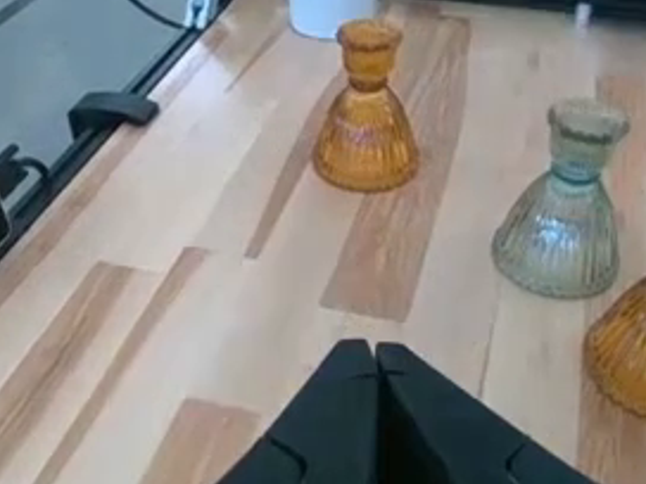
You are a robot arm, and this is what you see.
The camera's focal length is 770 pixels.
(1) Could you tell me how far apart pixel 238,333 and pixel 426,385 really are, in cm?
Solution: It comes to 30.4 centimeters.
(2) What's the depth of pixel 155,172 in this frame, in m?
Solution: Pixel 155,172 sits about 0.490 meters away.
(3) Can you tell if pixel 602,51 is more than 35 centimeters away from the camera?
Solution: Yes
